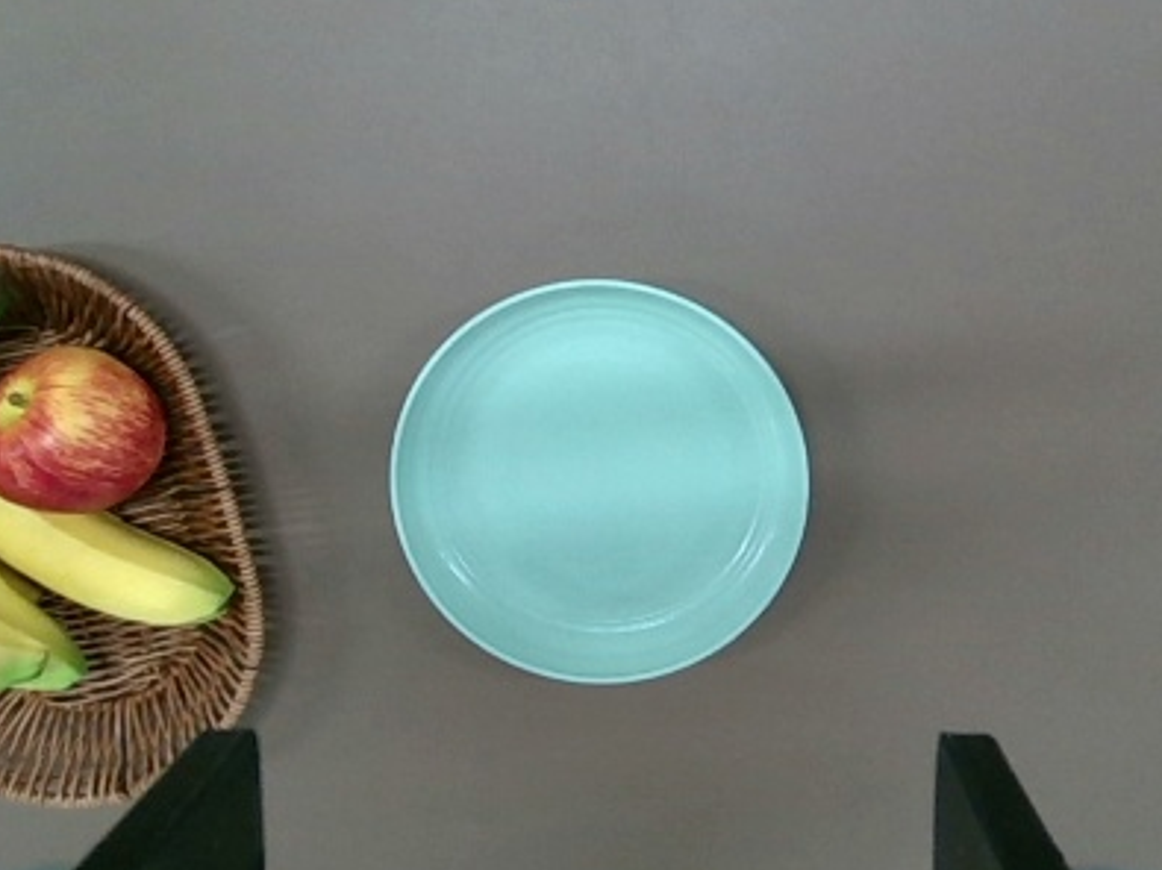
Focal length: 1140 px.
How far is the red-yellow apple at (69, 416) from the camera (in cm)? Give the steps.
True span ≈ 7.1 cm
Edge pixels: (69, 348), (69, 509)
Span in pixels = 509 − 348 = 161 px
Distance = focal length × true span / span in pixels = 1140 × 7.1 / 161 = 50.3 cm
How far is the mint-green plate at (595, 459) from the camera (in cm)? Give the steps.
True span ≈ 19.7 cm
Edge pixels: (392, 482), (807, 482)
Span in pixels = 807 − 392 = 415 px
Distance = focal length × true span / span in pixels = 1140 × 19.7 / 415 = 54.1 cm
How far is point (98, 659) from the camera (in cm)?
57.4
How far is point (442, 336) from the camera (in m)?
0.554
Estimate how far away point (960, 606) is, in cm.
57.5
